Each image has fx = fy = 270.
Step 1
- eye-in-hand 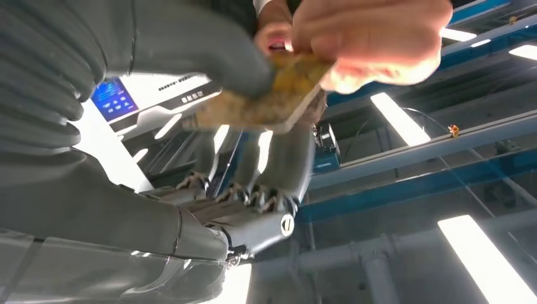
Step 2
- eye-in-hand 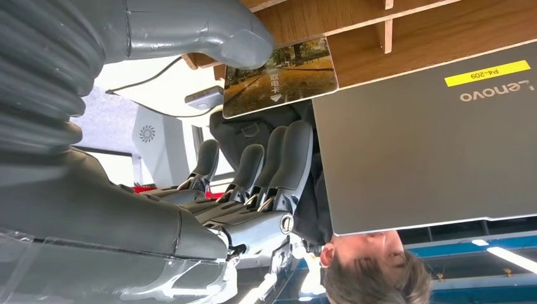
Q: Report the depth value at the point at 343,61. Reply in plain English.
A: The point at 343,61 has a depth from the camera of 0.16 metres.
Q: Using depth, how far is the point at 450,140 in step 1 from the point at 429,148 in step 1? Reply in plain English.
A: The actual distance between the point at 450,140 in step 1 and the point at 429,148 in step 1 is close to 0.17 metres.
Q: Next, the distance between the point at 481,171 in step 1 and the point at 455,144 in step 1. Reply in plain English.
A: Measured in 3D, the distance from the point at 481,171 in step 1 to the point at 455,144 in step 1 is 0.29 metres.
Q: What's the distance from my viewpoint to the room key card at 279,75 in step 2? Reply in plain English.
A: The room key card at 279,75 in step 2 lies at roughly 0.13 metres from the camera.
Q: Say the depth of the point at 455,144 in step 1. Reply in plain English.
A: Relative to the camera, the point at 455,144 in step 1 sits at a depth of 2.25 metres.
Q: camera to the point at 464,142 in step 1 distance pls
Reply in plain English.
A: The camera is separated from the point at 464,142 in step 1 by 2.22 metres.
